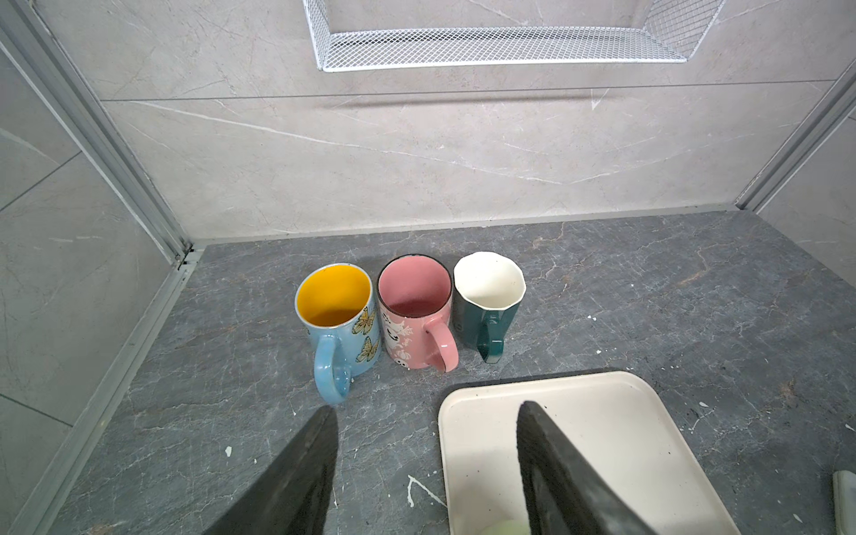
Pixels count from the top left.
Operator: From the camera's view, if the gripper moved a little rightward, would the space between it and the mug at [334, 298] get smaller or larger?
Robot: larger
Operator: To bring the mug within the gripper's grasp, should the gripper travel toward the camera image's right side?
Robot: no
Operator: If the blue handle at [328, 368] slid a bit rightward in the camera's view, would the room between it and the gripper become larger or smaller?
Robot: smaller
